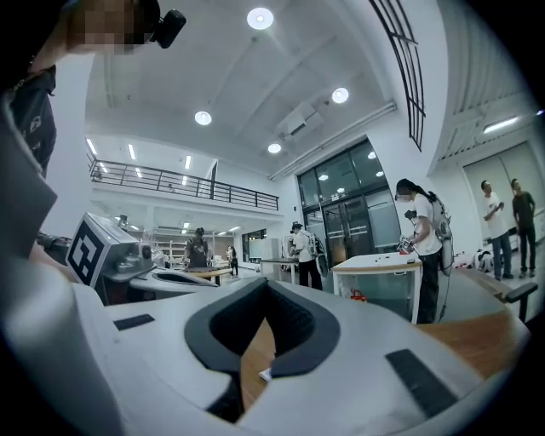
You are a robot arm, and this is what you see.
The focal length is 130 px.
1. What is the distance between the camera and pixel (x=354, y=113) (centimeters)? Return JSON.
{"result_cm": 299.1}
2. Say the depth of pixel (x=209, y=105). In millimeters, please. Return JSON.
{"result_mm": 3121}
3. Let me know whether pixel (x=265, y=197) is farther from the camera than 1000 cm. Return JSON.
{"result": false}
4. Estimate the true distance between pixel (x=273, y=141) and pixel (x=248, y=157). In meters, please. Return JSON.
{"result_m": 1.284}
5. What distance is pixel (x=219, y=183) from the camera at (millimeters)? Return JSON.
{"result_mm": 4506}
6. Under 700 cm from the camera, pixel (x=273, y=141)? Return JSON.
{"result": true}
